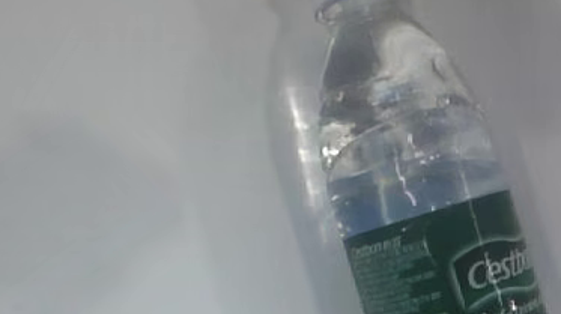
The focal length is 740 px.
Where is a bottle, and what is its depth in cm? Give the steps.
Location: (429, 229)
Endpoints: (337, 225), (502, 174)
Apparent span = √((502 − 337)² + (225 − 174)²) = 173 px
True span ≈ 5.7 cm
Depth = focal length × true span / apparent span = 740 × 5.7 / 173 = 24.4 cm
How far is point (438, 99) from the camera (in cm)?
23.4
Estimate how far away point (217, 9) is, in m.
0.28
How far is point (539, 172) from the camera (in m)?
0.29
